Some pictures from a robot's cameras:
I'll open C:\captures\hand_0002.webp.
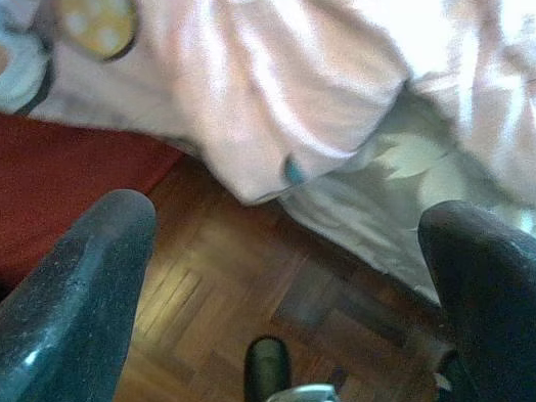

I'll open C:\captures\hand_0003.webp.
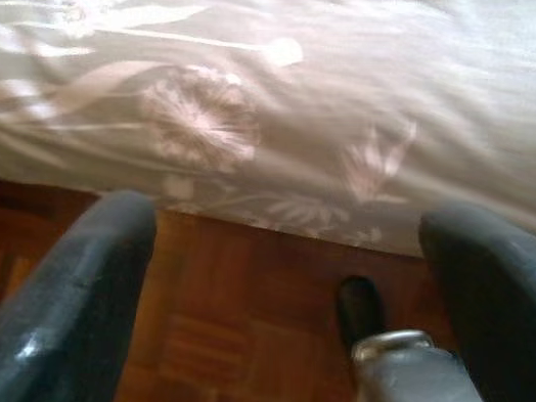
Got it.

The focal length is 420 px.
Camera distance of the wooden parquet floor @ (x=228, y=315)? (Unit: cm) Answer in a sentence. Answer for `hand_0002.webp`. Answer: The wooden parquet floor @ (x=228, y=315) sits 65.3 cm from the camera.
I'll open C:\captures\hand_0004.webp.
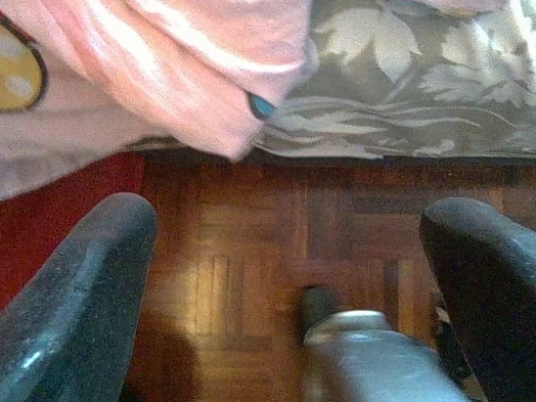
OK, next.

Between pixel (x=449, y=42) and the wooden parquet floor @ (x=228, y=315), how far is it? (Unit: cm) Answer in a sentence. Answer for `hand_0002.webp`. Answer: Between the wooden parquet floor @ (x=228, y=315) and pixel (x=449, y=42), the distance is 53.4 cm.
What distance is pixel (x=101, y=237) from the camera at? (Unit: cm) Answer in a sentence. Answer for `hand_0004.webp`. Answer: The distance from the camera to pixel (x=101, y=237) is 7.5 cm.
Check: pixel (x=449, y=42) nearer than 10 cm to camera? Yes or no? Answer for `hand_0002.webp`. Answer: no
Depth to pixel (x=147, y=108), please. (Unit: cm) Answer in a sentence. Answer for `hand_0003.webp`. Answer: Along the camera's viewing axis, pixel (x=147, y=108) is 29.3 cm out.
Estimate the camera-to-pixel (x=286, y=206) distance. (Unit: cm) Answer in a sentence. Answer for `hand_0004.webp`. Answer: From where the picture was taken, pixel (x=286, y=206) is about 68.8 cm away.
